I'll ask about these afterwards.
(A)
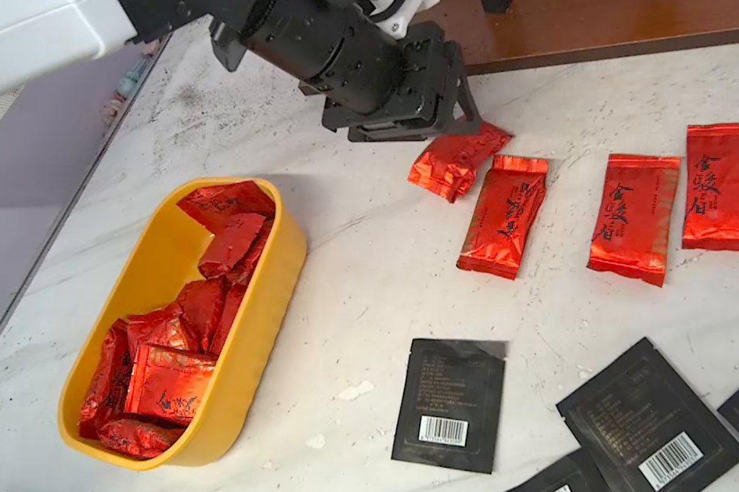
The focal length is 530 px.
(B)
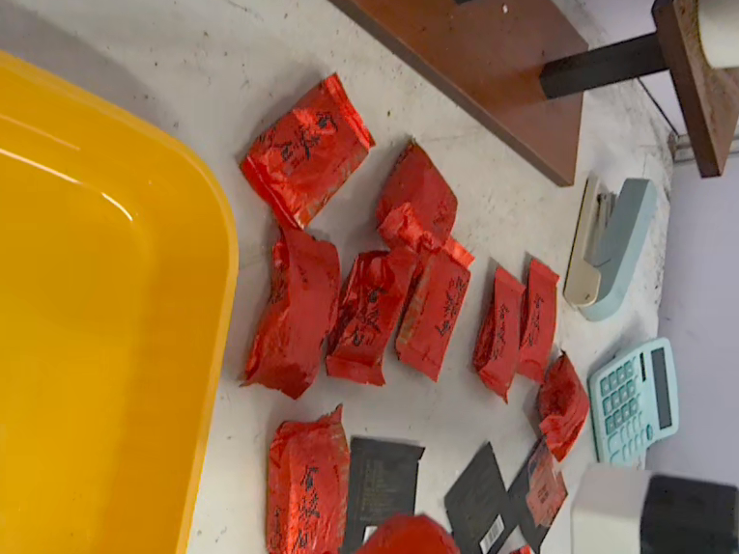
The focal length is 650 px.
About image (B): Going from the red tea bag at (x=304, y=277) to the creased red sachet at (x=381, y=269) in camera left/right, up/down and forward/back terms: 50 millimeters right, 7 millimeters up and 51 millimeters forward.
